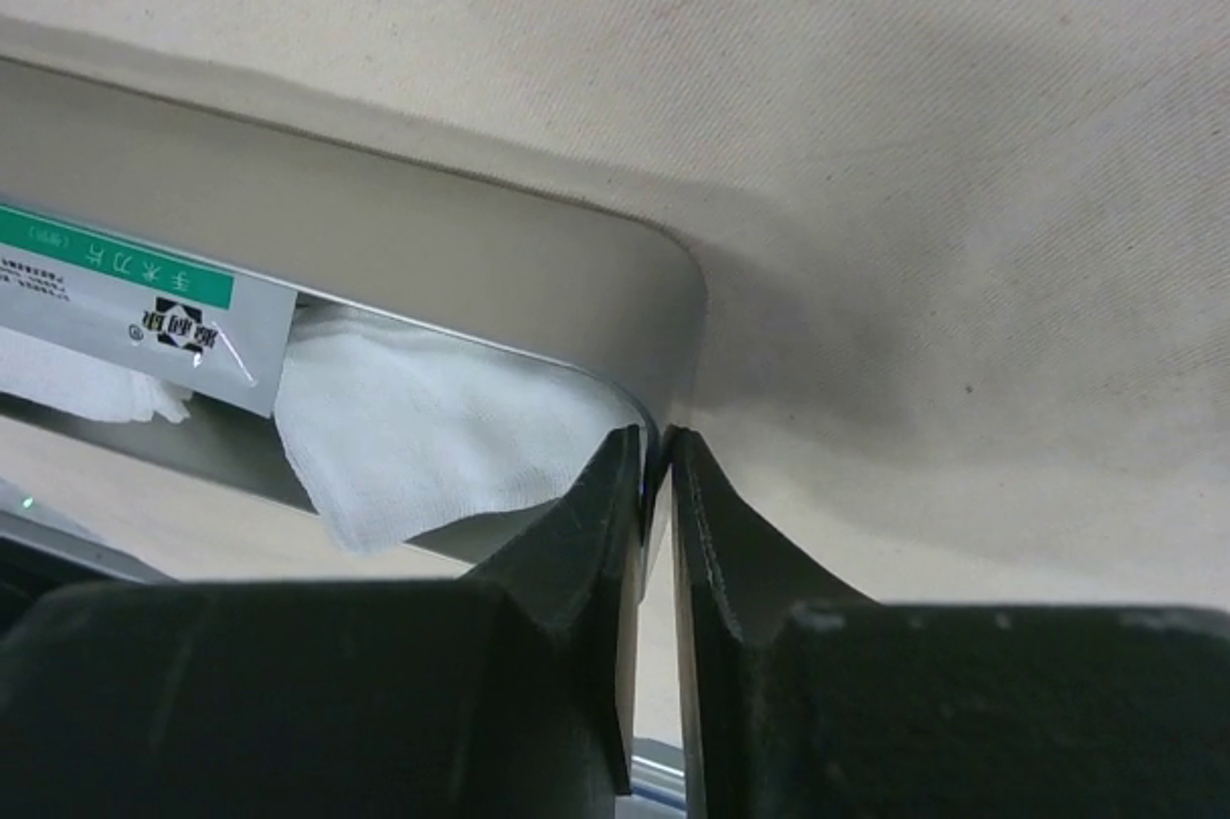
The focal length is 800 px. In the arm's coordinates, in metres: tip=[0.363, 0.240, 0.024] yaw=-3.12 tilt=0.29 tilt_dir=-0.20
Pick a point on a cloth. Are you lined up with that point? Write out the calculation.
Cloth: at (415, 429)
Going straight down, the gripper lands at: (673, 393)
Gap right in the picture ≈ -0.043 m
Gap up in the picture ≈ 0.003 m
Picture right, in the arm's axes = (cos(yaw), sin(yaw)) = (cos(-3.12), sin(-3.12)) = (-1.000, -0.022)
Picture up, in the arm's axes = (-sin(yaw), cos(yaw)) = (0.022, -1.000)
Move = gap right * picture right + gap up * picture up = -0.043 * (-1.000, -0.022) + 0.003 * (0.022, -1.000) = (0.043, -0.002) m
Target = tip + move = (0.363, 0.240) + (0.043, -0.002) = (0.406, 0.238) m
Distance to move = sqrt(0.043^2 + (-0.002)^2) = 0.043 m
Lined up (within 0.02 m)? 0.043 >= 0.02, so no
